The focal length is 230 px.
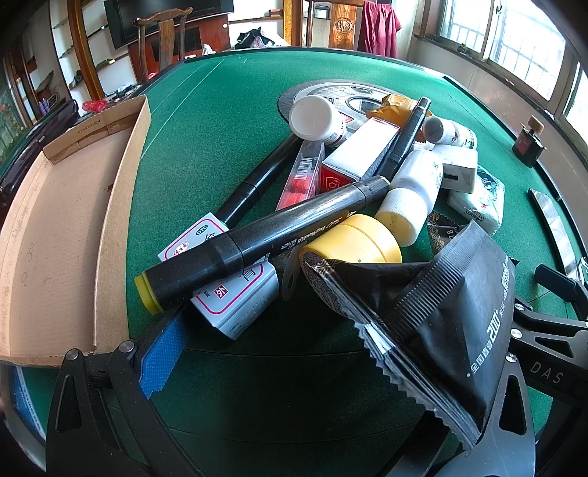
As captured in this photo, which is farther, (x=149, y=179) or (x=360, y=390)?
(x=149, y=179)

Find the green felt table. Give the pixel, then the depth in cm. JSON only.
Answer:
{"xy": [221, 121], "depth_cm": 21.8}

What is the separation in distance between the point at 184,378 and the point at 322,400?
70 mm

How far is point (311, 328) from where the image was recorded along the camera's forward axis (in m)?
0.11

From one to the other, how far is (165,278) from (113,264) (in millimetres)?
65

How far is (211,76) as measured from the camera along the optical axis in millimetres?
329

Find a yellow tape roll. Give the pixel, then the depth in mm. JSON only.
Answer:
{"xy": [353, 242], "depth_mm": 96}

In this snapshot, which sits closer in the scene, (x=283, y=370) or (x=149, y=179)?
(x=283, y=370)

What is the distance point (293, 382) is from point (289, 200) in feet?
0.31

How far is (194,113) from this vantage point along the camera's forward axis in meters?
0.24

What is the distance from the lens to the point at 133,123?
21.1 cm

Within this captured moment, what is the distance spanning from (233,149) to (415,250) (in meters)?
0.17

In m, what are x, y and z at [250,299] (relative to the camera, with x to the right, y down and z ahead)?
(-0.016, 0.025, 0.089)

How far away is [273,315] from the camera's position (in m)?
0.11

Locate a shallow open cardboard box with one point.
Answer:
[63, 235]

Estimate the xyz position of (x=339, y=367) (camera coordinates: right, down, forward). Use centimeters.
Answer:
(2.4, 6.3, 9.7)

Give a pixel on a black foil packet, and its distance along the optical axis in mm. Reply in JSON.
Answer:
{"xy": [441, 323], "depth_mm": 50}

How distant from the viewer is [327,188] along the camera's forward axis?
14.4cm

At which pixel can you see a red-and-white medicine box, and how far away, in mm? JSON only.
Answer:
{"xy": [235, 297], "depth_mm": 86}

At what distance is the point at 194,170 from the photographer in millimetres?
174

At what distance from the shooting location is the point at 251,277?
3.58 inches
